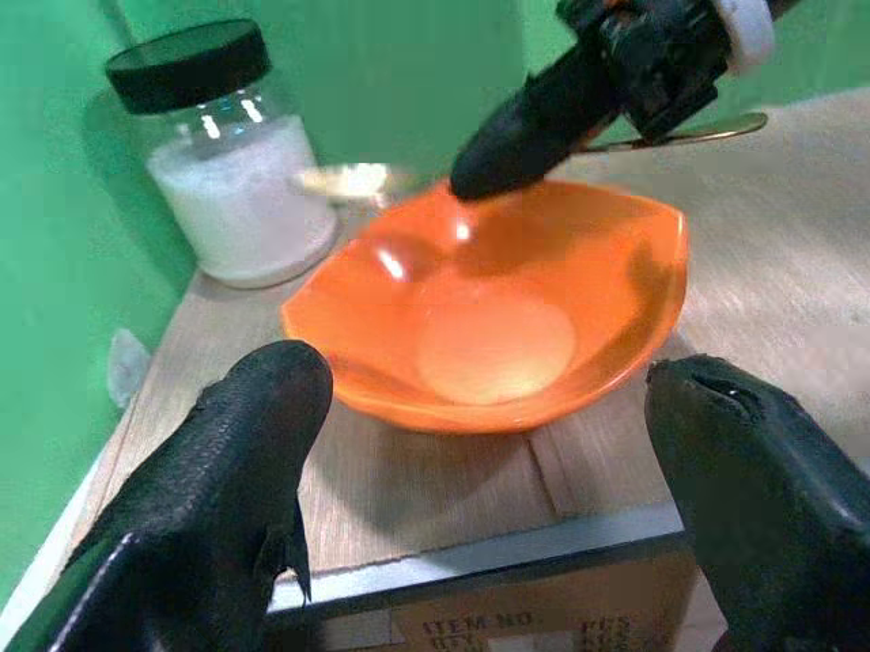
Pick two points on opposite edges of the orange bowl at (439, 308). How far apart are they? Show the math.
Actual size ≈ 17.6 cm
Endpoints: (282, 310), (681, 305)
Size in pixels = √((681 − 282)² + (310 − 305)²) = 399 px
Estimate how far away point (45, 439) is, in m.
0.267
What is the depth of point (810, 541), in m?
0.060
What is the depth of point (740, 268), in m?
0.309
